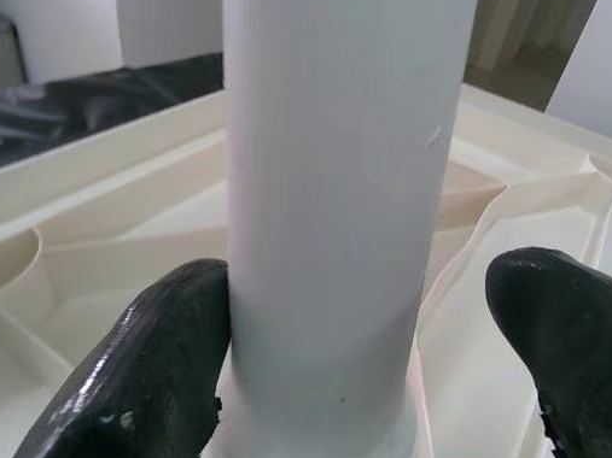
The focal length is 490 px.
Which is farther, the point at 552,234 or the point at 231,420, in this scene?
the point at 552,234

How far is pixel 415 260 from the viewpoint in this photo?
79 millimetres

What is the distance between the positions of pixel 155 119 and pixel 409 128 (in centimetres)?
29.4

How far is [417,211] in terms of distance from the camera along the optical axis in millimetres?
72

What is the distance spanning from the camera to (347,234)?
0.07 m

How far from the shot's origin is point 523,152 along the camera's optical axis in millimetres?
380

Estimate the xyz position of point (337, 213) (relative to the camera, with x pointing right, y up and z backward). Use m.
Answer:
(0.005, 0.002, -0.069)

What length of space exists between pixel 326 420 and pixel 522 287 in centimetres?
4.3

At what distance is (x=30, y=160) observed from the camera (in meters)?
0.26

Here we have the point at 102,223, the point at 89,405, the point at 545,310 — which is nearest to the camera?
the point at 89,405

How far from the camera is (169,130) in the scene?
32.6 cm

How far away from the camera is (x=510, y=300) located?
90 mm

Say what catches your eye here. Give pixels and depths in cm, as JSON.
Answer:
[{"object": "leg", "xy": [341, 182], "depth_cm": 6.6}]

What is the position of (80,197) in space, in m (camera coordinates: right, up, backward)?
(-0.121, 0.017, -0.266)

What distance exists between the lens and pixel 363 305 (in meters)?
0.08

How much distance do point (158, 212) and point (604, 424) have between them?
9.39 inches

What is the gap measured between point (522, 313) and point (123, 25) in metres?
1.01

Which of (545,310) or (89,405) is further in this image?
(545,310)
